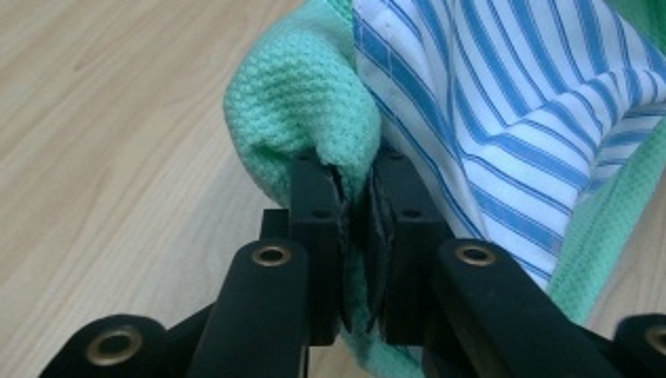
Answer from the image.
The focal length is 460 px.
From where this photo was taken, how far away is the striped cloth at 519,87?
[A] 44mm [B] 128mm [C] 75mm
[B]
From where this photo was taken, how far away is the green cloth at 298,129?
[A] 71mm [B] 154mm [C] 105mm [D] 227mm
[C]
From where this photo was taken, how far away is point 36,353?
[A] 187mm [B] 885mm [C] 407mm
[A]
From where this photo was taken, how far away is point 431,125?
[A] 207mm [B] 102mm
[B]
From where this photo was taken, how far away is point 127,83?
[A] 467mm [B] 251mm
[B]
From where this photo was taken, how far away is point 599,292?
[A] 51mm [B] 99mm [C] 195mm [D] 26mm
[C]
